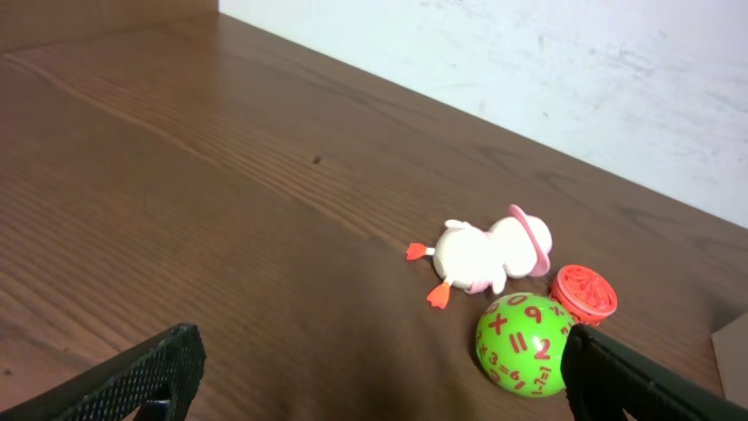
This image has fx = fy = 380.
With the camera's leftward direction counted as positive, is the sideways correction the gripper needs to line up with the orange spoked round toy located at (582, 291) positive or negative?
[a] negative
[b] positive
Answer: [a] negative
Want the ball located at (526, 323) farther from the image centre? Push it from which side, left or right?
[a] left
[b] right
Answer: [a] left
